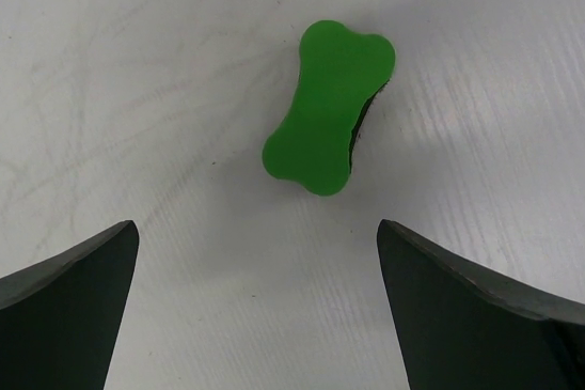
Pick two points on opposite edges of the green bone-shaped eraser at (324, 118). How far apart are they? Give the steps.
Actual size ≈ 6.8 cm
Edge pixels: (302, 185), (355, 32)
Size in pixels = √((355 − 302)² + (185 − 32)²) = 162 px
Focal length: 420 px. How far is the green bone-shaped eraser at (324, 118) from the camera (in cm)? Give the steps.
Distance from the camera = focal length × actual size / size in pixels = 420 × 6.8 / 162 = 17.6 cm
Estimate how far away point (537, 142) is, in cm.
17.7
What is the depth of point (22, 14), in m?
0.231
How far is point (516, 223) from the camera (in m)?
0.184
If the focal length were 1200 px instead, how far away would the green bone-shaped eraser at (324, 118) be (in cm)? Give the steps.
Distance from the camera = focal length × actual size / size in pixels = 1200 × 6.8 / 162 = 50.4 cm
